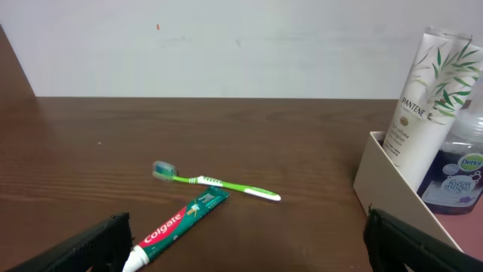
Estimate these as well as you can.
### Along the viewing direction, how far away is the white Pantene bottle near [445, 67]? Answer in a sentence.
The camera sees the white Pantene bottle near [445, 67] at a depth of 21.0 centimeters.

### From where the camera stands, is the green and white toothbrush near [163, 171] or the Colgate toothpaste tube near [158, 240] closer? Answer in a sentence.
Between the green and white toothbrush near [163, 171] and the Colgate toothpaste tube near [158, 240], the one that comes first in depth is the Colgate toothpaste tube.

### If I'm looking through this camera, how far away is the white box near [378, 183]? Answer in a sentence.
The estimated depth of the white box near [378, 183] from the camera is 27.3 centimeters.

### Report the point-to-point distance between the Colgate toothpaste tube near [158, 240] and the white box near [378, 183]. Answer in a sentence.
The estimated distance from the white box near [378, 183] to the Colgate toothpaste tube near [158, 240] is 24.7 centimeters.

